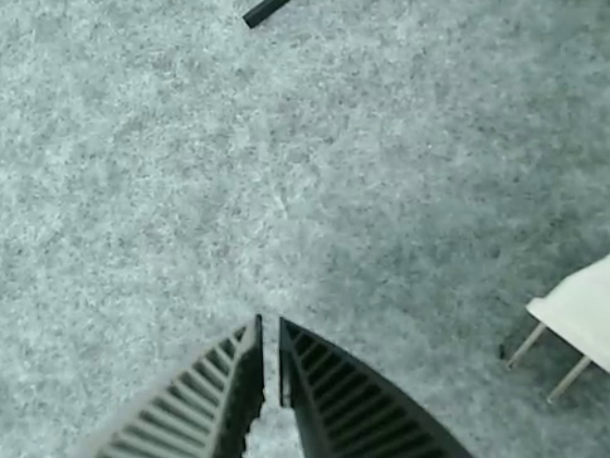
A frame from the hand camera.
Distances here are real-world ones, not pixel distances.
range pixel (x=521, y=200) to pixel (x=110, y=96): 12 cm
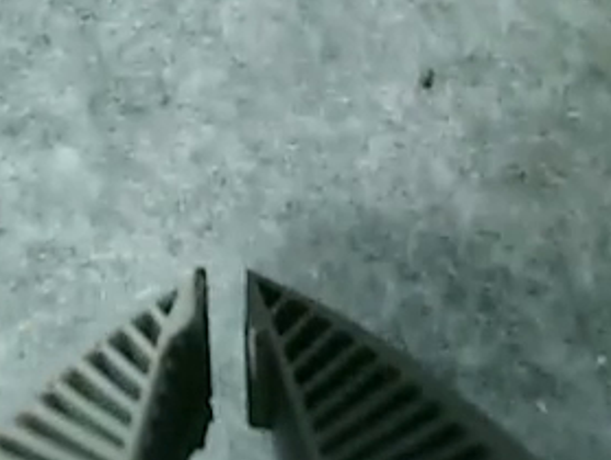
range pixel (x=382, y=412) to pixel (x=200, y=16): 7 cm
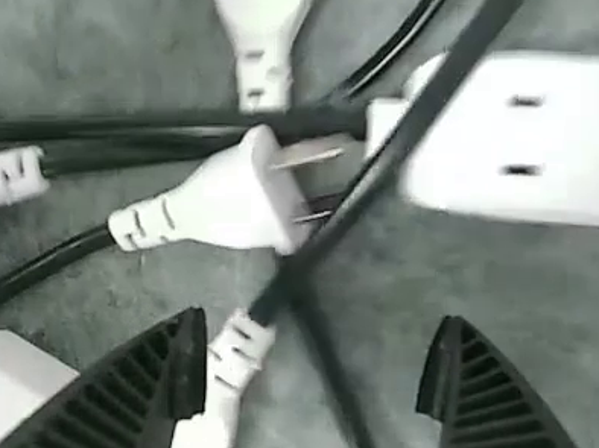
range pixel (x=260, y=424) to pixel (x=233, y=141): 6 cm
